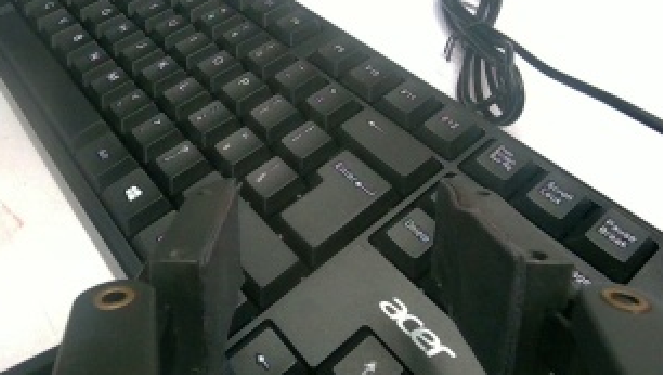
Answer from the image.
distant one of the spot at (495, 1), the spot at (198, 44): spot at (495, 1)
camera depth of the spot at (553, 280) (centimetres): 7.3
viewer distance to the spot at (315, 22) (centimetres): 20.7
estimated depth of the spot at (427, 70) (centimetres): 22.0
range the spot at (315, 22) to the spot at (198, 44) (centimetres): 5.2
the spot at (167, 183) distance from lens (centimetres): 15.8
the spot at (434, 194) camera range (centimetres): 15.1
